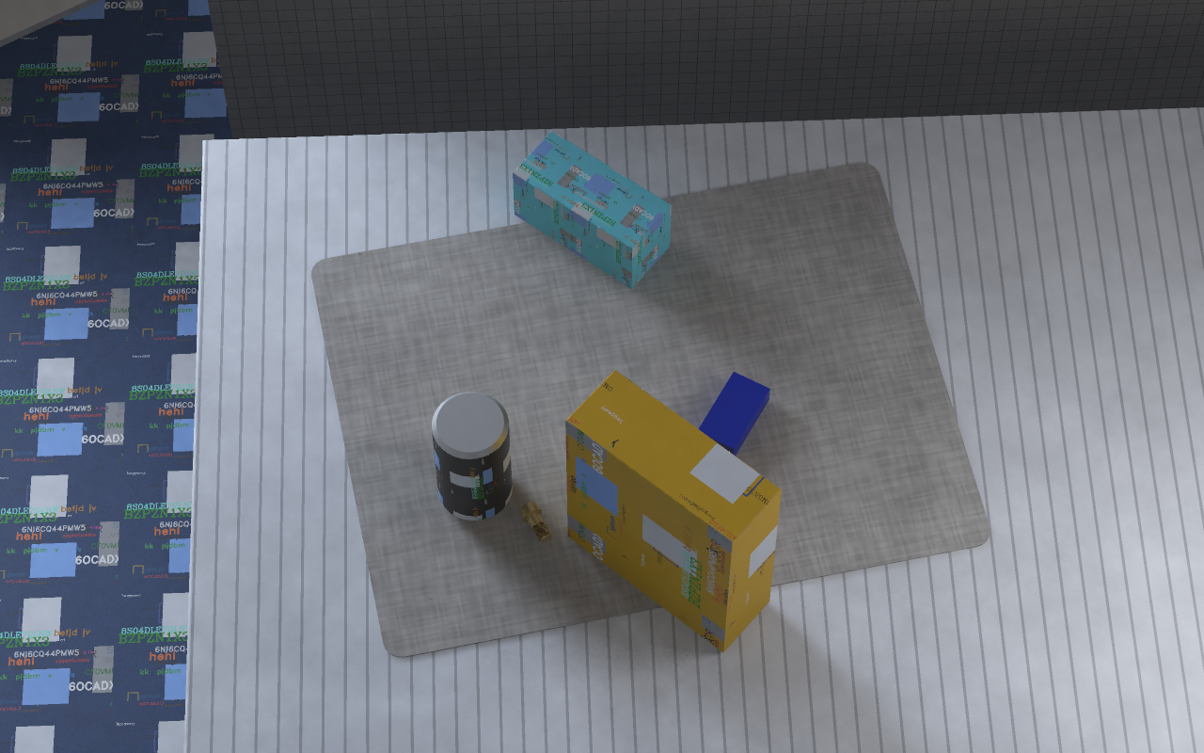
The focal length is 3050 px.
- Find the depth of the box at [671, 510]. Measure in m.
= 2.49
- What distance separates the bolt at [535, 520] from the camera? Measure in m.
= 2.68
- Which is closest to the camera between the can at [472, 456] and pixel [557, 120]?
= can at [472, 456]
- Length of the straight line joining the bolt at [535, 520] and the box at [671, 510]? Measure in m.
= 0.22
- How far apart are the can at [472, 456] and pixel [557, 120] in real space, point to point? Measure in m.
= 0.78
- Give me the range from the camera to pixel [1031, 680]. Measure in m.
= 2.62
